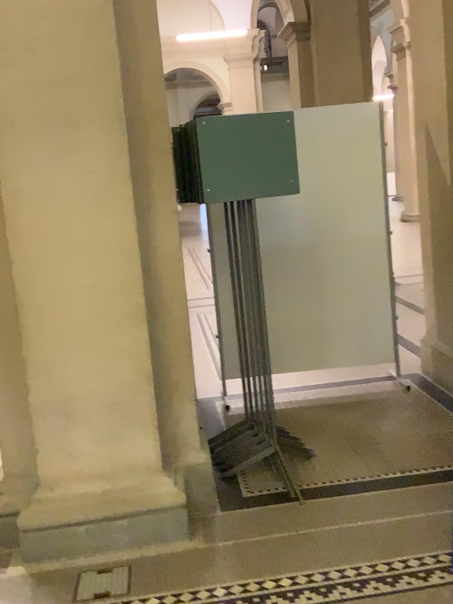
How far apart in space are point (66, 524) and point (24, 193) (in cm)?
140

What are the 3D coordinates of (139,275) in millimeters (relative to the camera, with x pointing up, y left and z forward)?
(115, 376, 3012)

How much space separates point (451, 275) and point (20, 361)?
107 inches

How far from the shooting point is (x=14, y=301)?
119 inches

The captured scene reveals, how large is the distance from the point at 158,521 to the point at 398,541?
1.00 metres

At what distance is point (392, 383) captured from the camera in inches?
191

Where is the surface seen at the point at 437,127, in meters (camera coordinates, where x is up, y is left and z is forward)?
(1.12, -1.36, 4.43)

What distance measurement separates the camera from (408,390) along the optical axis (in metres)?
4.73

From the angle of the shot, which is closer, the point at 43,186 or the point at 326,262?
the point at 43,186

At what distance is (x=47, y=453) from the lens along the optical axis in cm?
302

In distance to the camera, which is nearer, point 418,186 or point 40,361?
point 40,361

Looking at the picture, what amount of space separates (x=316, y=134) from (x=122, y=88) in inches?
82.9

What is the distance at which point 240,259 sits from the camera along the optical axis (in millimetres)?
3532

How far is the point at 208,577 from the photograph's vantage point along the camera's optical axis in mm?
2753

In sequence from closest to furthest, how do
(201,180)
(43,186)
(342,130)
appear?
1. (43,186)
2. (201,180)
3. (342,130)

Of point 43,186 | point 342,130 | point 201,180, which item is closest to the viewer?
point 43,186

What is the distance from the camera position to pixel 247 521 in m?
3.14

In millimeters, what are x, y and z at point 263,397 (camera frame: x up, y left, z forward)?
(-510, -202, 3795)

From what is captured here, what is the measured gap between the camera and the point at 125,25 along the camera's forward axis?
2854 millimetres

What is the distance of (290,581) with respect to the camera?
268 cm

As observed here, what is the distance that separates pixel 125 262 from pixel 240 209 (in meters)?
0.78

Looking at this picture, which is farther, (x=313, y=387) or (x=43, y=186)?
(x=313, y=387)

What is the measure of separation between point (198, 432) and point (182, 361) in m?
0.64
